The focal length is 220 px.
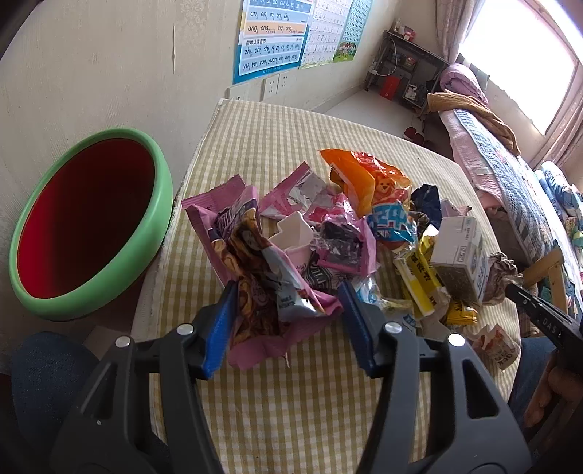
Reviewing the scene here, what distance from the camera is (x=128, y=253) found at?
0.145 meters

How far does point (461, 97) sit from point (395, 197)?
152.6cm

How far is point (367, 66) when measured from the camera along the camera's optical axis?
1612mm

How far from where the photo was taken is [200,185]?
233mm

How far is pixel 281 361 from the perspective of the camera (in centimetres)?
15.4

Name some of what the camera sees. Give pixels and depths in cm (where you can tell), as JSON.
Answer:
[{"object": "dark cluttered shelf", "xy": [404, 69], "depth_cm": 169.9}, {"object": "table", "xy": [291, 401], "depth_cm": 13.6}, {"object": "window", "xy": [521, 54]}]

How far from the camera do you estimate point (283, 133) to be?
1.039 feet

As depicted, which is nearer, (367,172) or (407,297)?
(407,297)

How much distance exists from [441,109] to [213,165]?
4.897 feet

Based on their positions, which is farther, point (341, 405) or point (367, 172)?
point (367, 172)

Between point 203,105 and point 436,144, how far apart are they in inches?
52.29

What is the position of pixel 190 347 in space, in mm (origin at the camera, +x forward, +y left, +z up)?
(68, 37, -44)

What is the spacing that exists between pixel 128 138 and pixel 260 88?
1.882ft

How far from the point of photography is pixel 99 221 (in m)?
0.289

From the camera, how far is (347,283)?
0.109 metres

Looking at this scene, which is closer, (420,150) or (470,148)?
(420,150)

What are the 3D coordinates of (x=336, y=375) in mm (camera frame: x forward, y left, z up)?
(154, -38, -121)

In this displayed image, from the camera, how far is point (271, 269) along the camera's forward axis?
4.21 inches
